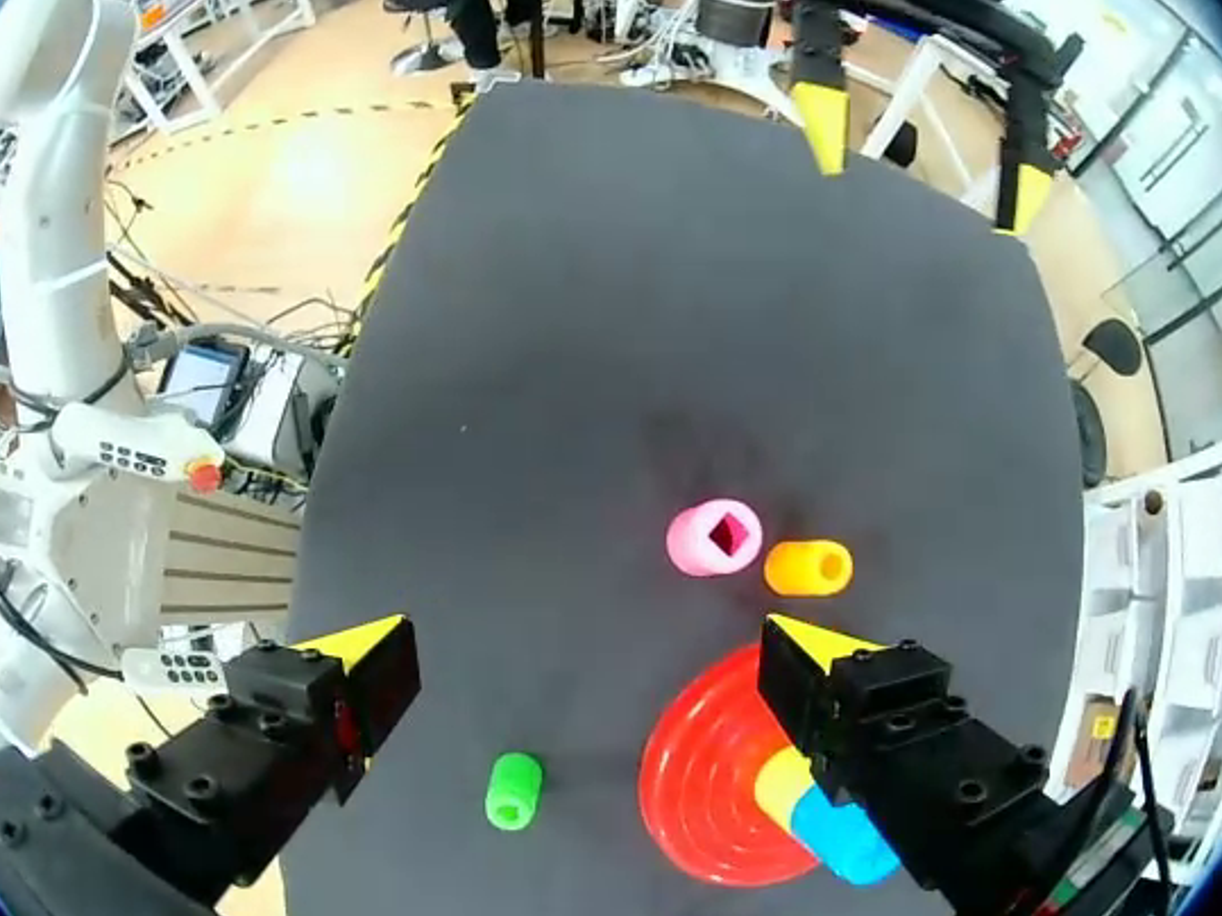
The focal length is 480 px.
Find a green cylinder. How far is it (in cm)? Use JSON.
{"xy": [513, 790], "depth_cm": 18.9}
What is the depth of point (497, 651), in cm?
24.5
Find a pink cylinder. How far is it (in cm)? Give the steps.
Position in the image: (715, 538)
Opposite edges: (714, 499), (714, 574)
Apparent size = 574 - 499 = 75 px
Physical size ≈ 3.5 cm
Distance from the camera = focal length * physical size / apparent size = 480 * 3.5 / 75 = 22.4 cm
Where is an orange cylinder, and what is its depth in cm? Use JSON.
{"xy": [801, 567], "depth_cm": 23.2}
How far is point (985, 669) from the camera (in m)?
0.25
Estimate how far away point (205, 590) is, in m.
0.35
